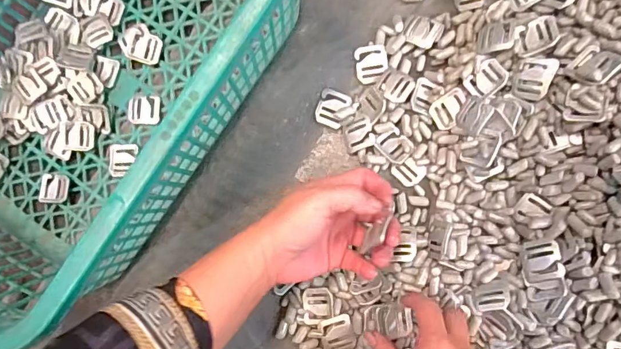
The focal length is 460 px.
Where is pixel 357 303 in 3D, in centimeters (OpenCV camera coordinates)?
(4.4, 12.0, 41.5)

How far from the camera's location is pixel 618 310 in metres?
0.349

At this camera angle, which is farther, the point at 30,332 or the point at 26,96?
the point at 26,96

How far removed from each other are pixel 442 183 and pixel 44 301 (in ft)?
1.112

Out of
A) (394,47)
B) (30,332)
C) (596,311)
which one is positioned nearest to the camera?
(30,332)

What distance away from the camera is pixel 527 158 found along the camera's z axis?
40.1 centimetres

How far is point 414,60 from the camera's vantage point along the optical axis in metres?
0.462

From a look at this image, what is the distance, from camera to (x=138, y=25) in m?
0.503

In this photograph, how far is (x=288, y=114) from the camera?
46.3cm

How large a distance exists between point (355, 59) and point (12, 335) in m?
0.367

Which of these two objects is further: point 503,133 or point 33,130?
point 33,130

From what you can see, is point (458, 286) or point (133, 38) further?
point (133, 38)

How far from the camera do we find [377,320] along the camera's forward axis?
0.400 m

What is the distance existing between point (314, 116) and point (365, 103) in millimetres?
51

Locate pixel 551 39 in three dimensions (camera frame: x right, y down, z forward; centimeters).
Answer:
(20.5, -11.4, 40.0)

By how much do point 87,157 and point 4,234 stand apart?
11.4 centimetres

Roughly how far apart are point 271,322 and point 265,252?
13.2 centimetres

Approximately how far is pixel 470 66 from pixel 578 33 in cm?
8.9

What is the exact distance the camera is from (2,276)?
0.407 m

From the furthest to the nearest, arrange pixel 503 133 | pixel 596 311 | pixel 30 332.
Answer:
pixel 503 133, pixel 596 311, pixel 30 332

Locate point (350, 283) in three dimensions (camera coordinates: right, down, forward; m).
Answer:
(0.038, 0.102, 0.419)

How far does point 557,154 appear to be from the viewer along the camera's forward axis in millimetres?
395

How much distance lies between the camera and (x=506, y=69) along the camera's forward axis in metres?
0.425
